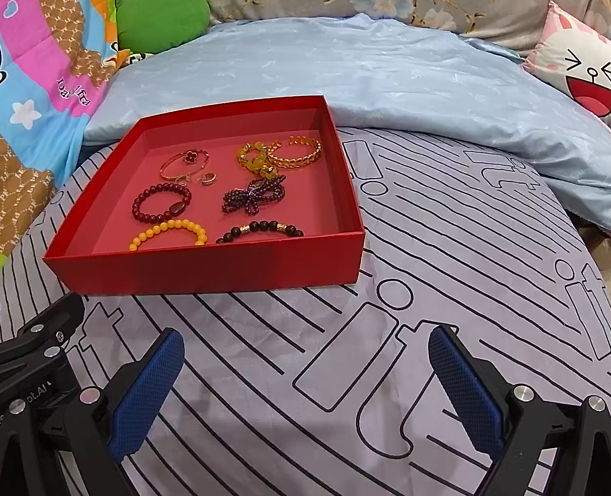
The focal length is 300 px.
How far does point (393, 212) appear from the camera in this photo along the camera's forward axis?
0.259 metres

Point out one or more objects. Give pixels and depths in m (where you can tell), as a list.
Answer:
- pink bunny pillow (579,65)
- shallow red box (207,268): 0.185 m

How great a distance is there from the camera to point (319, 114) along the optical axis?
350 millimetres

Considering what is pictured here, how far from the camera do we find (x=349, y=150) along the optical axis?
12.98 inches

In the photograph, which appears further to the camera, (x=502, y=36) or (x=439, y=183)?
(x=502, y=36)

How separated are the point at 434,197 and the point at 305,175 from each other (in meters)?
0.130

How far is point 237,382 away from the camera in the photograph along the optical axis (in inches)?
6.56

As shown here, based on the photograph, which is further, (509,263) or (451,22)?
(451,22)

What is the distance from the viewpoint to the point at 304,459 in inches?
5.34

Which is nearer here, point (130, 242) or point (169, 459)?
point (169, 459)

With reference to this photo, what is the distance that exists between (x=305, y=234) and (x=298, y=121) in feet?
0.601

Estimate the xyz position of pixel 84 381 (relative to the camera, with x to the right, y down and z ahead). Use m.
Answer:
(-0.158, 0.096, 0.159)

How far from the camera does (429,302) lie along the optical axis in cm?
19.8

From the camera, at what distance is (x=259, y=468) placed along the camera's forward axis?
13.2cm

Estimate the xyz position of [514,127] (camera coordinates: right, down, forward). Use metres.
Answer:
(0.298, -0.171, 0.332)

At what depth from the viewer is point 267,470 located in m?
0.131

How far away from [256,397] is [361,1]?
3.783 feet

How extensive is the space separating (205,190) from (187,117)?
0.125 metres
